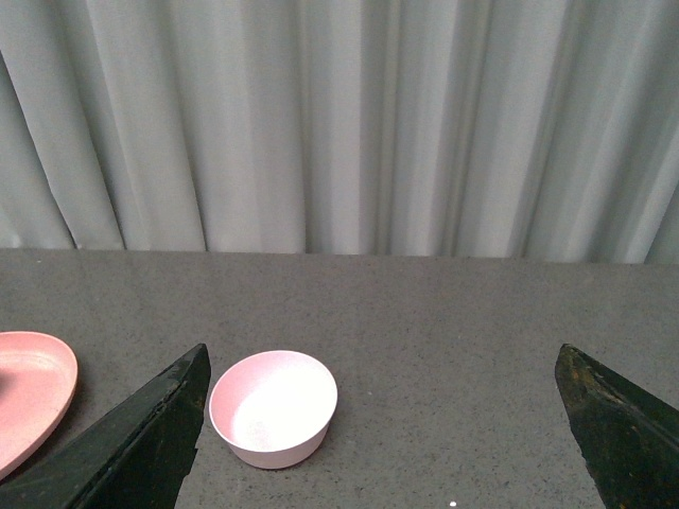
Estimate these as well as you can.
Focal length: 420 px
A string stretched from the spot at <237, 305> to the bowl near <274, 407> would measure 19.3 cm.
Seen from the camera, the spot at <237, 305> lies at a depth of 60.0 cm.
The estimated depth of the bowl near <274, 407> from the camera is 44.8 cm.
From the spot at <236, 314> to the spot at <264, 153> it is 24.4 cm.
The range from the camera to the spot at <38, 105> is 59.1 cm.
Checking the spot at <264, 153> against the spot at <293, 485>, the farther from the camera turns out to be the spot at <264, 153>.
